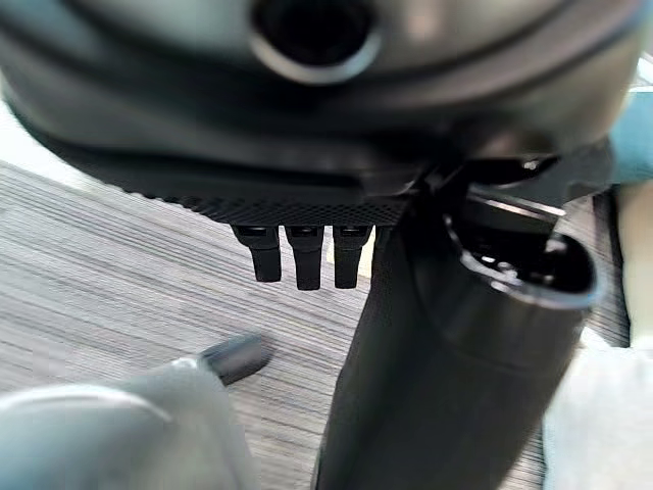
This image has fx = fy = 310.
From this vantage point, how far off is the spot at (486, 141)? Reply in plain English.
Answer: Roughly 0.06 m.
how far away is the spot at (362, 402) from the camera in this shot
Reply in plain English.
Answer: Somewhere near 0.08 m.
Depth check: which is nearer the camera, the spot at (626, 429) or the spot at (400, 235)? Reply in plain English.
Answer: The spot at (400, 235) is in front.
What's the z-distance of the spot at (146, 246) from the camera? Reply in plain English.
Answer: It's 0.54 m away.
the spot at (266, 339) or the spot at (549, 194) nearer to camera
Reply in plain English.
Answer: The spot at (549, 194).
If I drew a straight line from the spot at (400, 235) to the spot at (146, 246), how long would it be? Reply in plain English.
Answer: I get 0.59 m.
